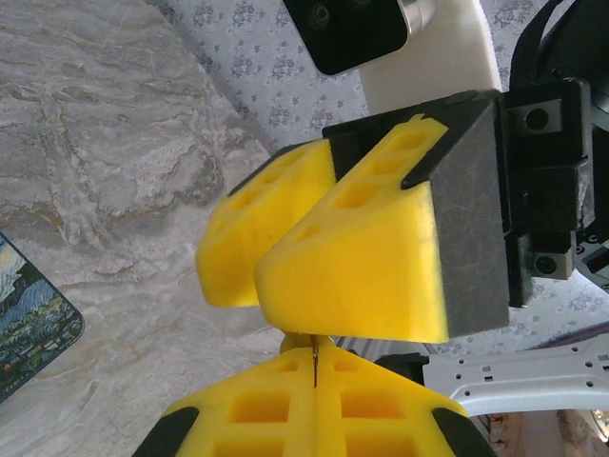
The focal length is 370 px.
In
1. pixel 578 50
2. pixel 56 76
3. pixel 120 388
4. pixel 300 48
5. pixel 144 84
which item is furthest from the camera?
pixel 300 48

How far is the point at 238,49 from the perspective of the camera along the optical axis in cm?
68.1

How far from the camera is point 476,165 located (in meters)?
0.083

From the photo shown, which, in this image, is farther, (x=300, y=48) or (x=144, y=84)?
(x=300, y=48)

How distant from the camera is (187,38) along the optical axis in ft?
2.307

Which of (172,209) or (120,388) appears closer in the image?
(120,388)

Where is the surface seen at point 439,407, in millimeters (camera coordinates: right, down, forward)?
(23, 30, 63)

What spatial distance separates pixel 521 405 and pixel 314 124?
0.517 m

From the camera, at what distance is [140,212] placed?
0.436 meters

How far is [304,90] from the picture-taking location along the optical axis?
0.659m

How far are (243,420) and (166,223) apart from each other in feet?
1.372

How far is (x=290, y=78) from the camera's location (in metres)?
0.660

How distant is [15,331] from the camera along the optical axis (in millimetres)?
240

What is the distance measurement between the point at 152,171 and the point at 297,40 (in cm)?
34.4

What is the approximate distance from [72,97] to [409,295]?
500 mm

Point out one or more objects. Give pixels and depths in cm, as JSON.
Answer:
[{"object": "thin key", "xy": [315, 362], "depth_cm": 8.1}]

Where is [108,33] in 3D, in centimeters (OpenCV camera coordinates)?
(-27.9, -28.0, 53.1)

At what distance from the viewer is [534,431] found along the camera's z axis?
70.5cm
